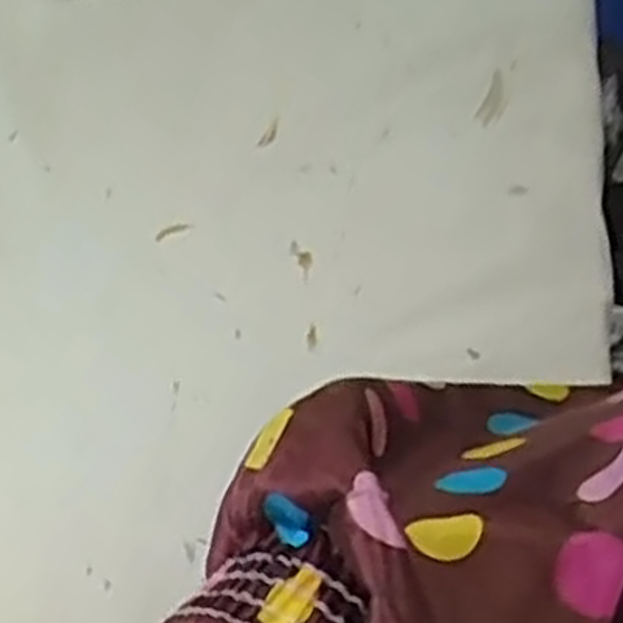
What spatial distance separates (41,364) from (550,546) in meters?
0.200

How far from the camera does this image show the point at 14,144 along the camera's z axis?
1.484ft

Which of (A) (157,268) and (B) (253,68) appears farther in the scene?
(B) (253,68)

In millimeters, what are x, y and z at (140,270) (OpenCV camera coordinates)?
(-65, -16, 414)

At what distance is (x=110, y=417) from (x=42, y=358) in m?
0.036

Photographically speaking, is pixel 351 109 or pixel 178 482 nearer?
pixel 178 482

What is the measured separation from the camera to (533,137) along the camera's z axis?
45.4cm

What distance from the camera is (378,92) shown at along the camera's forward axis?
478 mm

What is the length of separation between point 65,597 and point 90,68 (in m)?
0.252

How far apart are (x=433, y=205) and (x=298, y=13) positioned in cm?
14.6

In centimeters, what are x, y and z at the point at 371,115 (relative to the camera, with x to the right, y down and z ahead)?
(2.3, -8.0, 46.4)

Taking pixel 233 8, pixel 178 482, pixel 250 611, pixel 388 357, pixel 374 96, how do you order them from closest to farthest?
1. pixel 250 611
2. pixel 178 482
3. pixel 388 357
4. pixel 374 96
5. pixel 233 8

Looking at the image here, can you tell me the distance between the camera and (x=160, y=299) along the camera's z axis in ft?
1.316

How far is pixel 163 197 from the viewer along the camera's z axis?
1.418 ft

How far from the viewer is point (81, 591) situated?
12.62 inches

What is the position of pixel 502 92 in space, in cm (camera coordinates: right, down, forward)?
(7.8, -9.1, 48.0)

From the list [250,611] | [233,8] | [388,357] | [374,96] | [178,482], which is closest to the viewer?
[250,611]

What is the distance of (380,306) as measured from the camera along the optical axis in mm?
400

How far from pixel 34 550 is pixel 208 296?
120 millimetres

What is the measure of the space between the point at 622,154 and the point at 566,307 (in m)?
0.854

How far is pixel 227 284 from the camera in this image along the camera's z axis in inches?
16.12

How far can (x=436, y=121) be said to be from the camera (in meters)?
0.467

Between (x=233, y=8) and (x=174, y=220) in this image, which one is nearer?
(x=174, y=220)
